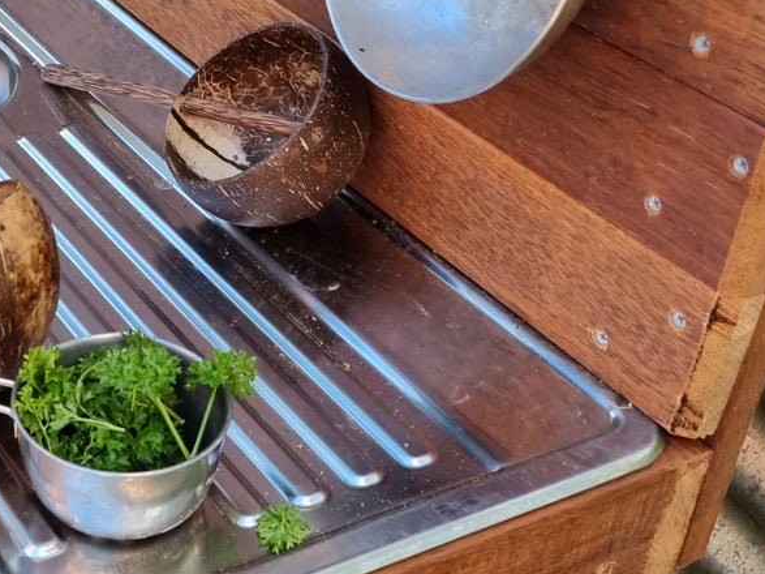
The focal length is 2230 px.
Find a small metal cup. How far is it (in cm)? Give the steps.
Pixel: (128, 488)
Opposite edges: (38, 498), (226, 437)
Apparent size = √((226 − 38)² + (498 − 437)²) = 198 px
Real size ≈ 8.2 cm
Depth = focal length × real size / apparent size = 2230 × 8.2 / 198 = 92.4 cm
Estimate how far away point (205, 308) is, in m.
1.103
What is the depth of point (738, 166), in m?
0.933
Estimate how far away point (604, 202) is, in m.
1.004
